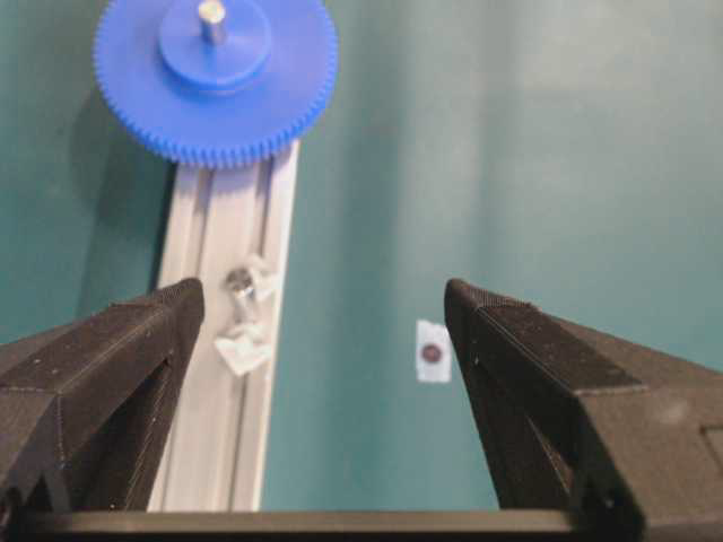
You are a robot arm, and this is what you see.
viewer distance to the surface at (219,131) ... 34.2 cm.
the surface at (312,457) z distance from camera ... 34.2 cm.
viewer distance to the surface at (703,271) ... 38.8 cm.
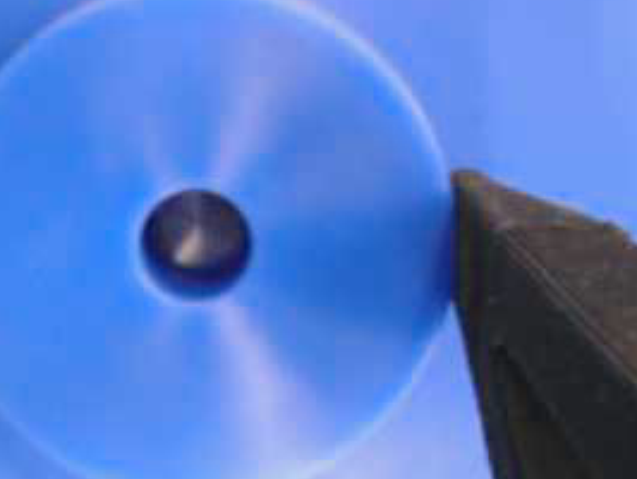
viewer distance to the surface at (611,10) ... 15.6 cm.
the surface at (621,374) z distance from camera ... 10.9 cm.
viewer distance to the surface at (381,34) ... 15.6 cm.
